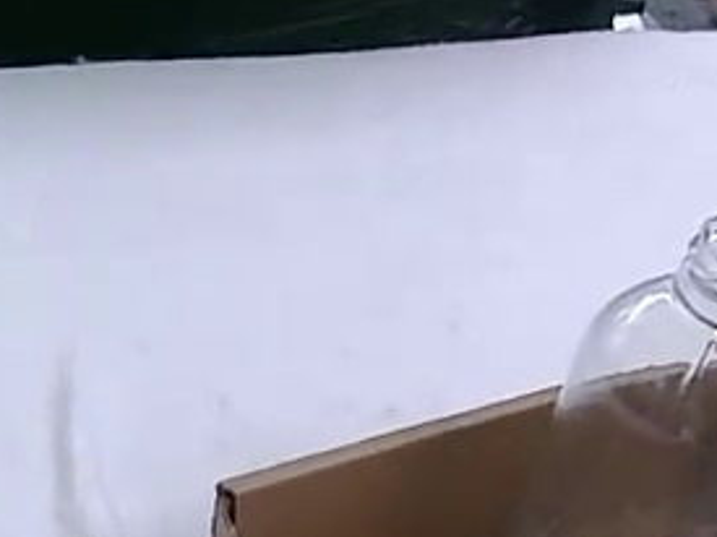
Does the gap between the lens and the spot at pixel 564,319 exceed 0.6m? nope
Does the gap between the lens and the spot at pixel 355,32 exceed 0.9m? nope
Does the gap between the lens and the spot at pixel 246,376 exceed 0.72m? nope
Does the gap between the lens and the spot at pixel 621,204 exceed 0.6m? nope
